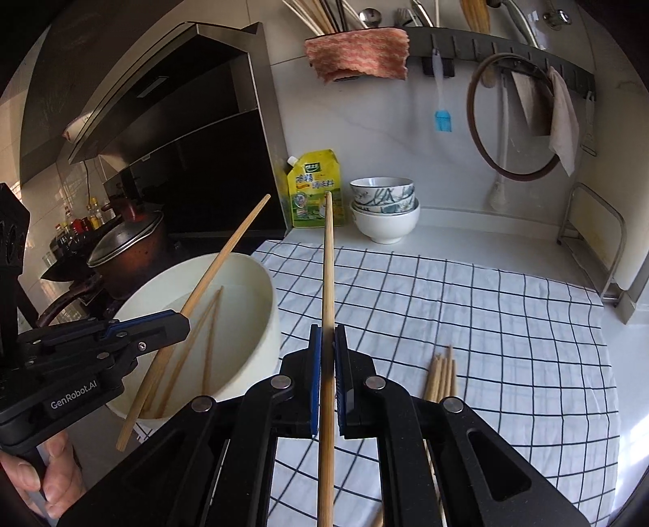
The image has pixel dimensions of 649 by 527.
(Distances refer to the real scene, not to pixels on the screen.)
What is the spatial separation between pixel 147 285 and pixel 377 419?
427 mm

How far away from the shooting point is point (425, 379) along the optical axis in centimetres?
24.7

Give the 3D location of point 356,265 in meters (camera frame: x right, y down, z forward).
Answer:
(0.052, -0.020, 0.420)

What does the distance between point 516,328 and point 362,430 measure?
328 millimetres

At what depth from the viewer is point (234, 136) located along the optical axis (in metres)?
0.448

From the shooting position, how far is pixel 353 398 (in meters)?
0.073

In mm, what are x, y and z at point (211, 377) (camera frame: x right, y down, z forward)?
(-137, 121, 260)

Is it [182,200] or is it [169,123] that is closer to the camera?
[169,123]

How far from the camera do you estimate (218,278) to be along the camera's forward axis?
1.294 ft

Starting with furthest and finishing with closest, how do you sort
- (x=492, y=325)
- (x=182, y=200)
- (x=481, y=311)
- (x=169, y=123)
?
(x=182, y=200), (x=169, y=123), (x=481, y=311), (x=492, y=325)

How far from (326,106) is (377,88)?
11.5cm

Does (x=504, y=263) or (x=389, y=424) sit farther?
(x=504, y=263)

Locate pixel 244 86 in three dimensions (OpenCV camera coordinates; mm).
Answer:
(-161, -380, 369)

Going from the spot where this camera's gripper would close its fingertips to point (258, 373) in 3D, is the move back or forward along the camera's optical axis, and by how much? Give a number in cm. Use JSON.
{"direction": "forward", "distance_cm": 9.7}

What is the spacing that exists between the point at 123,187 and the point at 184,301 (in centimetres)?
70.6

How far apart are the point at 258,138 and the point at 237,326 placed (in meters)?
0.370

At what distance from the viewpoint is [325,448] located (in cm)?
8.7

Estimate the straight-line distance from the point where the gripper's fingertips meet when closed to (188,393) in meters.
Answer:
0.225

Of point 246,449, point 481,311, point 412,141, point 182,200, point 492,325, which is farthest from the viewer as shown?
point 182,200

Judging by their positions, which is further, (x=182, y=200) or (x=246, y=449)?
(x=182, y=200)

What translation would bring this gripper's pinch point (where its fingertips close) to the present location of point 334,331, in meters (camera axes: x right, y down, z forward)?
(0.003, -0.009, -0.006)

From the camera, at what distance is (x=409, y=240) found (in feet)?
1.567

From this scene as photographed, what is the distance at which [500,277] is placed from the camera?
322mm

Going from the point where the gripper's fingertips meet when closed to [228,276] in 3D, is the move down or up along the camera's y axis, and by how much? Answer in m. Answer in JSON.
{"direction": "up", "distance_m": 0.037}

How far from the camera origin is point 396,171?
1.570 ft

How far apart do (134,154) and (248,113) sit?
0.499 meters

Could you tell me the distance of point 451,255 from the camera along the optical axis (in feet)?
1.383
